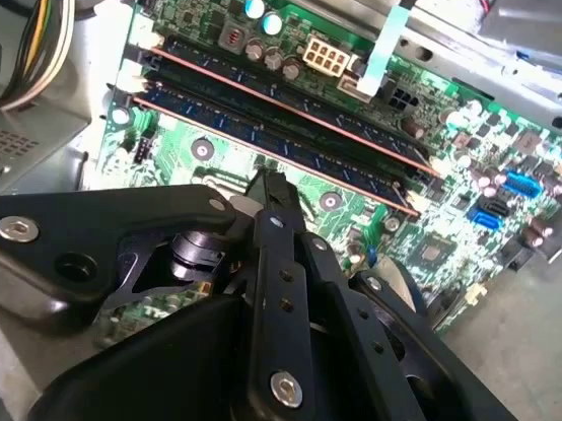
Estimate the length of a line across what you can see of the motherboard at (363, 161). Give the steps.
Real size ≈ 24.5 cm
Opposite edges: (122, 61), (558, 243)
Apparent size = √((558 − 122)² + (243 − 61)²) = 472 px
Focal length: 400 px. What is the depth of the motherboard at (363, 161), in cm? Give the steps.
Depth = focal length × real size ÷ apparent size = 400 × 24.5 ÷ 472 = 20.8 cm
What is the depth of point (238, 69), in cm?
17.7
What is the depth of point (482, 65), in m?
0.197
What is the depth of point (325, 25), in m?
0.178
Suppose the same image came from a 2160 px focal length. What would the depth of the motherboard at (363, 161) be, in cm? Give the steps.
Depth = focal length × real size ÷ apparent size = 2160 × 24.5 ÷ 472 = 112.1 cm
